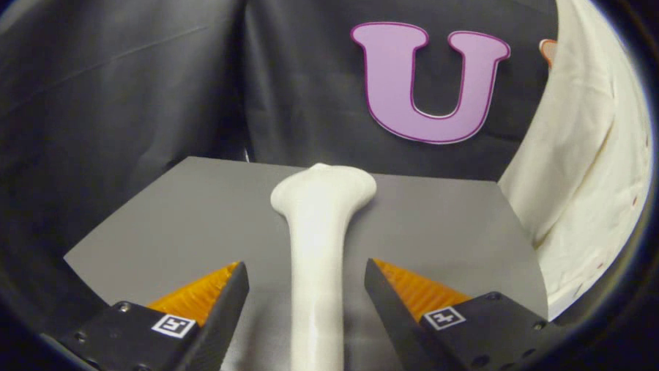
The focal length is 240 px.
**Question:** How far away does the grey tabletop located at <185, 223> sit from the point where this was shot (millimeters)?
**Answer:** 221 mm

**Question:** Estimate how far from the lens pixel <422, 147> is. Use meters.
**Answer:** 0.526 m

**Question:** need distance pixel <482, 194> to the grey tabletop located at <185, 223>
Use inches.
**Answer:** 14.0 in

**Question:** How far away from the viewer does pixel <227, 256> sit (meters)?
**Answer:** 0.188 m

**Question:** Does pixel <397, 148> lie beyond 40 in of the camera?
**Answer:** No

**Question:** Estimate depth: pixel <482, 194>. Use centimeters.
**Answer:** 26.7 cm

